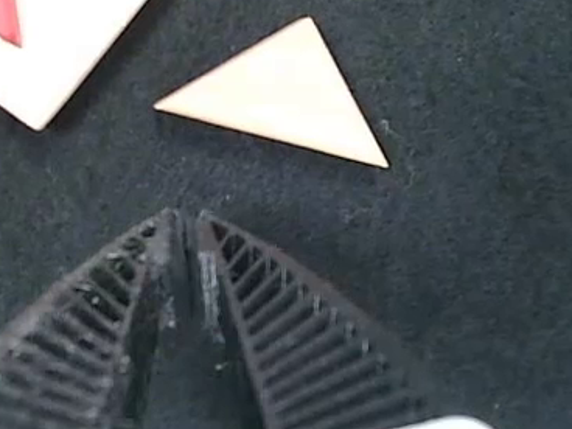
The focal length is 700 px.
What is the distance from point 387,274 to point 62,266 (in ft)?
0.23

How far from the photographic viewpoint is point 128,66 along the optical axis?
13.7 cm

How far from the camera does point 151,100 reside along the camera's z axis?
0.457 ft

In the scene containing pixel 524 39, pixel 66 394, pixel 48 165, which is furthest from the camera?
pixel 524 39

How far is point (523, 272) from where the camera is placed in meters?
0.17

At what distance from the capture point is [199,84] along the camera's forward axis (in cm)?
13.4

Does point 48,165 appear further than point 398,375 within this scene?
Yes

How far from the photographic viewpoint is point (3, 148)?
0.13 m

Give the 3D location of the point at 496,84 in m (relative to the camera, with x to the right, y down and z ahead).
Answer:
(0.047, -0.029, 0.160)

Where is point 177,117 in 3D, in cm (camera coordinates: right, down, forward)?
(-2.2, -2.0, 14.1)

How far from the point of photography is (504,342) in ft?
0.57

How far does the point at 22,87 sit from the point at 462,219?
99mm

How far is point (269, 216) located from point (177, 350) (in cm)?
3.3

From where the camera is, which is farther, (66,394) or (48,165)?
(48,165)

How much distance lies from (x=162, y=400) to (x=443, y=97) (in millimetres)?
89

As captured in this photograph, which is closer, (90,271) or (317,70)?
(90,271)

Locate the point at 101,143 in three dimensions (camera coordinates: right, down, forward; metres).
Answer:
(-0.037, -0.014, 0.138)

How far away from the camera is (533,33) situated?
0.16m

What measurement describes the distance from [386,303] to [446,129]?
1.61 inches

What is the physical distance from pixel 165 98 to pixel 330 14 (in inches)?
1.54

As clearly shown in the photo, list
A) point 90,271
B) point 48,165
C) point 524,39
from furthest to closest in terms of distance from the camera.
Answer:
1. point 524,39
2. point 48,165
3. point 90,271

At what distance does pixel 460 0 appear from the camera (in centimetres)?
15.3

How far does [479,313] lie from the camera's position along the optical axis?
170 mm
